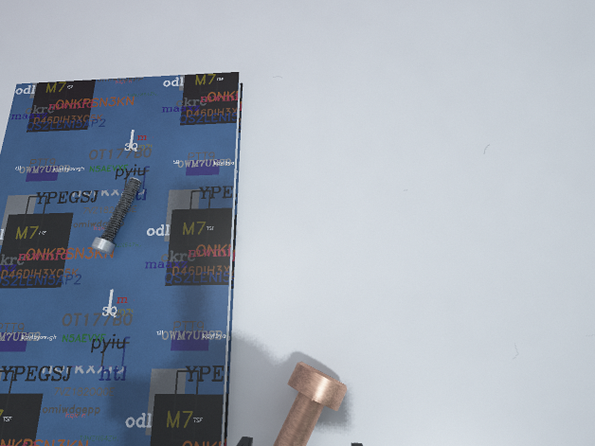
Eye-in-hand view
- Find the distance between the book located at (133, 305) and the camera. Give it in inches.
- That's 11 inches.
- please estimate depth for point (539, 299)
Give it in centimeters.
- 27 centimeters.
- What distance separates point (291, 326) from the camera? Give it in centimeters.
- Somewhere near 27 centimeters.
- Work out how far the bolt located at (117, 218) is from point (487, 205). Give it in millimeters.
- Estimated: 232 millimeters.
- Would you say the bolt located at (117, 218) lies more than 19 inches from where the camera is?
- No.
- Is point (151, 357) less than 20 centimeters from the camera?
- No.
